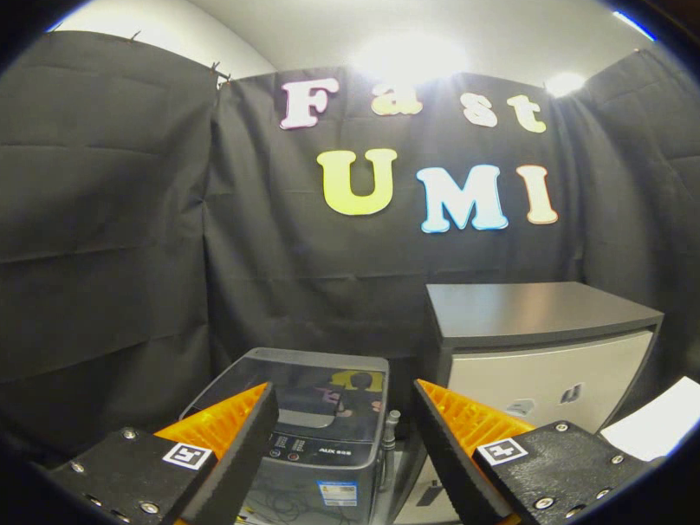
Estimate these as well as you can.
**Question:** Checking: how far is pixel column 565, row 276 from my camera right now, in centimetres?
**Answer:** Its depth is about 62.2 centimetres.

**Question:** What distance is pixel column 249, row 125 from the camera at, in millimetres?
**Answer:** Roughly 641 millimetres.

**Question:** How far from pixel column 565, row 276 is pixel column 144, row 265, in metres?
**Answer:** Approximately 1.046 metres.

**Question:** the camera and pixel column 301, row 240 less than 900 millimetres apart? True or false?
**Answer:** true

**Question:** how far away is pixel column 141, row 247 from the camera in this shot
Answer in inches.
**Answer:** It's 19.1 inches away.

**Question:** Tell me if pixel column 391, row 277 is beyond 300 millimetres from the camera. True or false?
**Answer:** true

